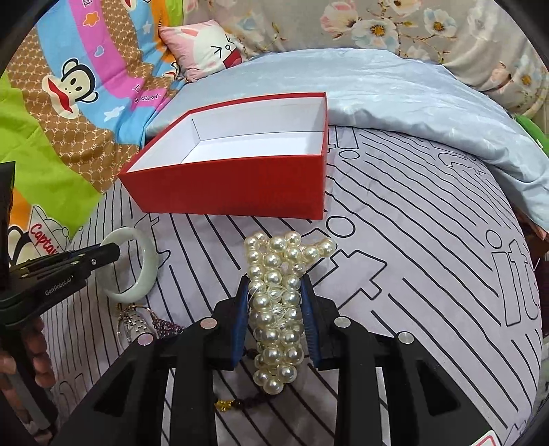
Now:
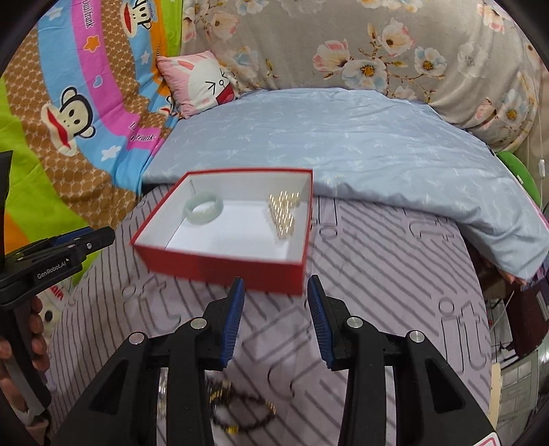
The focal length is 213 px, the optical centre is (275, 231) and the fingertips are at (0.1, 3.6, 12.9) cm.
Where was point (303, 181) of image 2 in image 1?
[316, 107]
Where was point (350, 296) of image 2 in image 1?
[384, 216]
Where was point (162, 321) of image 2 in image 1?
[151, 257]
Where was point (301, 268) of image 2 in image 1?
[322, 163]
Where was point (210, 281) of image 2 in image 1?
[210, 213]
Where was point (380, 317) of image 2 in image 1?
[424, 243]
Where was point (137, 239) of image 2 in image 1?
[129, 169]
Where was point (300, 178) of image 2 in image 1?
[313, 102]
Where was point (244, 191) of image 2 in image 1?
[251, 124]
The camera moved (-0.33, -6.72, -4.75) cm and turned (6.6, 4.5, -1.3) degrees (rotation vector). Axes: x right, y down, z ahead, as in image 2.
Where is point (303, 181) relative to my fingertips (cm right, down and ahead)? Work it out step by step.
In image 1: (316, 107)
Lens distortion: too large to triangulate
Depth ≈ 33.5 cm
Right of the camera = (x - centre x) * depth / focal length = (303 - 275) * 33.5 / 213 = 4.4 cm
Down from the camera = (y - centre y) * depth / focal length = (181 - 231) * 33.5 / 213 = -7.9 cm
From the fingertips = (right, down, depth) - fingertips = (4.4, -7.9, 33.5) - (0.1, 3.6, 12.9) = (4.3, -11.5, 20.6) cm
Would the fingertips close on that exact spot? no
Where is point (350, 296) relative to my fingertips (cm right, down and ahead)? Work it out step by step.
In image 1: (384, 216)
Lens distortion: too large to triangulate
Depth ≈ 23.2 cm
Right of the camera ≈ 8.9 cm
Down from the camera ≈ 7.7 cm
From the fingertips = (right, down, depth) - fingertips = (8.9, 7.7, 23.2) - (0.1, 3.6, 12.9) = (8.8, 4.1, 10.3) cm
Would the fingertips close on that exact spot? no
